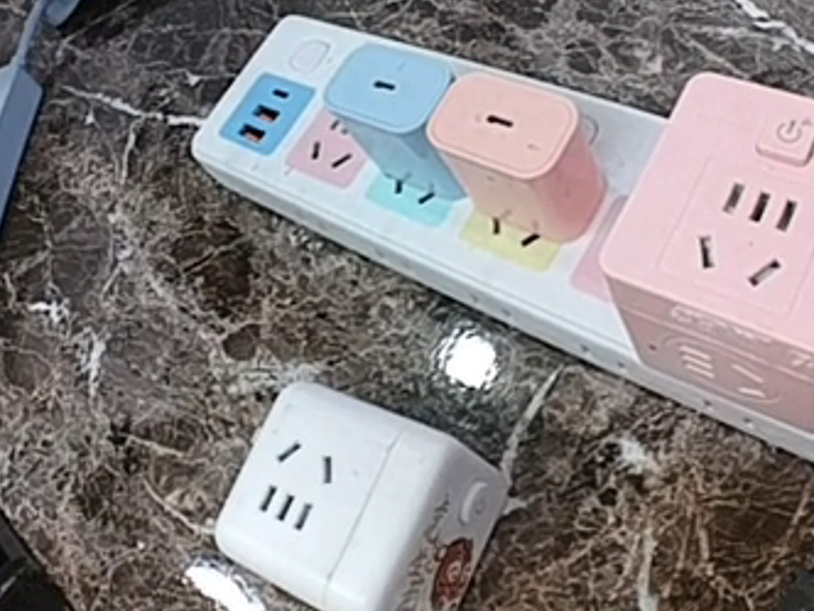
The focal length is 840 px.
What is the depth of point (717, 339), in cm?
17.5
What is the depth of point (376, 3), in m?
0.393
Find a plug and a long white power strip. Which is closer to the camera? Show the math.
Plug: pixel (361, 511), depth ≈ 20.4 cm
Long white power strip: pixel (270, 143), depth ≈ 32.5 cm
Comparison: 20.4 < 32.5
Closer to the camera: plug
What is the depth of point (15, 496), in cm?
32.3
